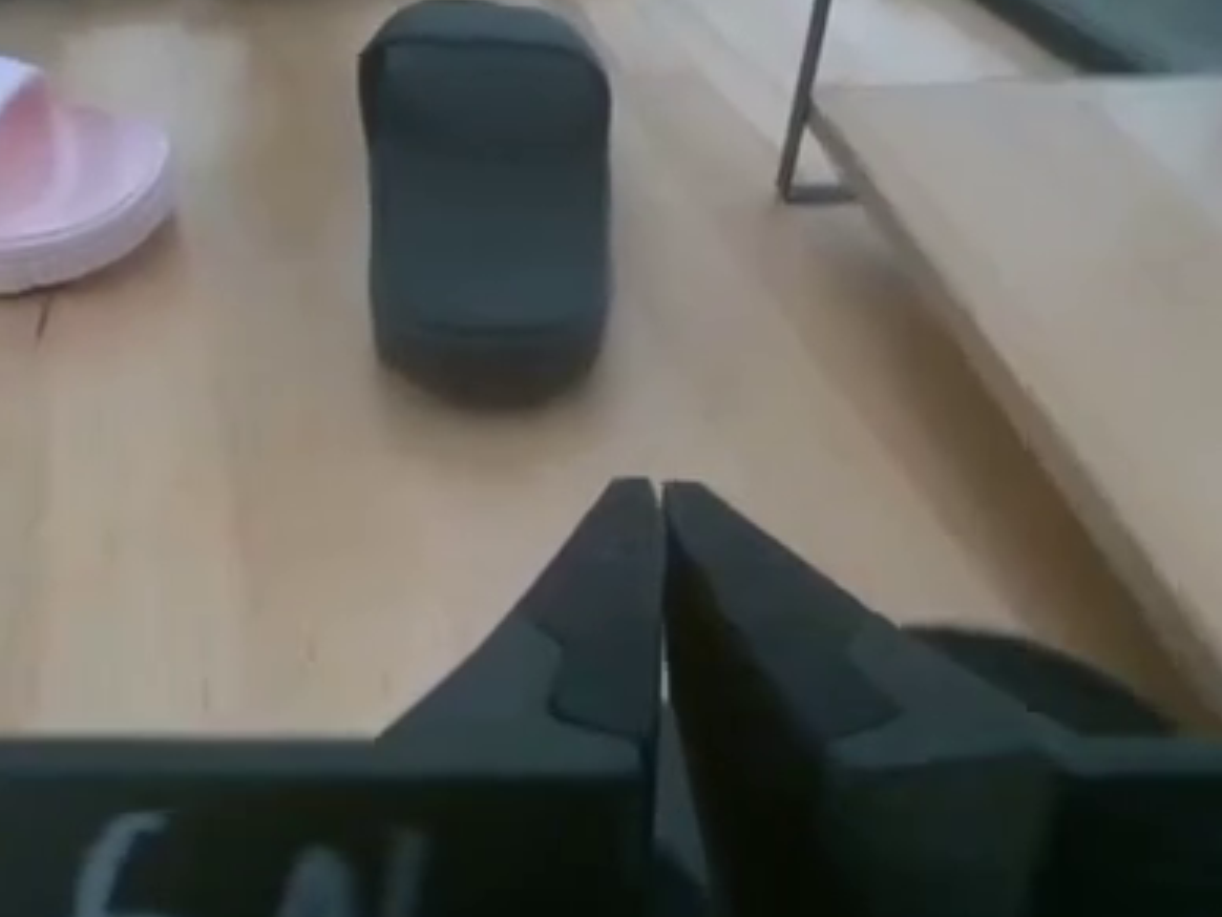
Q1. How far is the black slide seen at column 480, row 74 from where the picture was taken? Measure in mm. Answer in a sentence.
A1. The camera is separated from the black slide seen at column 480, row 74 by 376 mm.

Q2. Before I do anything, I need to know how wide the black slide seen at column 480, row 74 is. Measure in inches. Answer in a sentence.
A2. The estimated width of the black slide seen at column 480, row 74 is 3.2 in.

